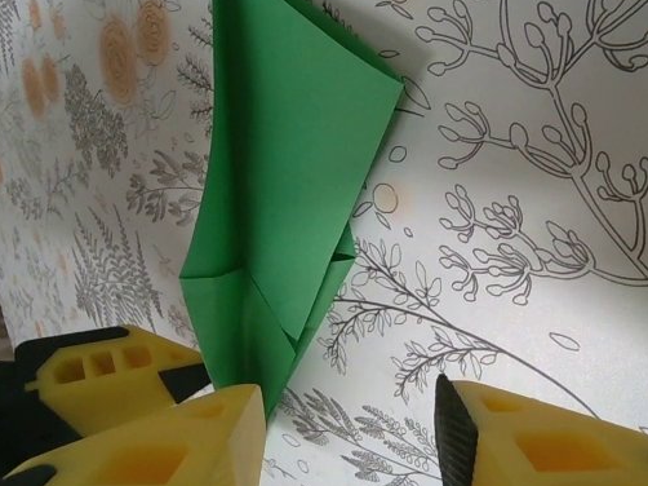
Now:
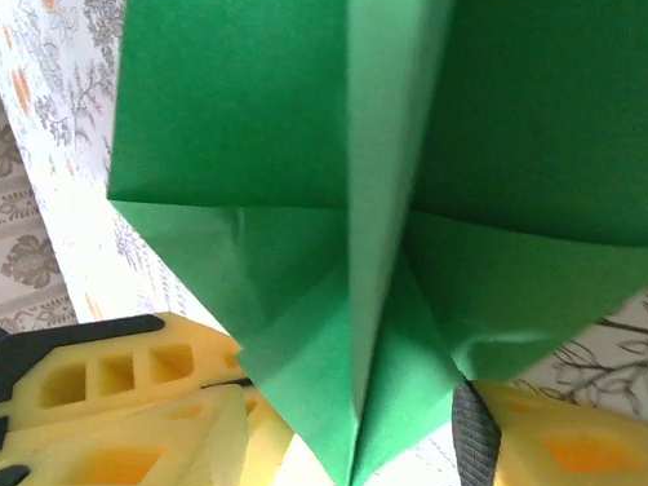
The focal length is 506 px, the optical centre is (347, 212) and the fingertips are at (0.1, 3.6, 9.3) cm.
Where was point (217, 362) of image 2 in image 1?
[166, 357]
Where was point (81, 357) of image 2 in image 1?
[77, 354]
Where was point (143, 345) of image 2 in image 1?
[117, 346]
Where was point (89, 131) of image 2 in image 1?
[62, 208]
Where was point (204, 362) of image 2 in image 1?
[157, 357]
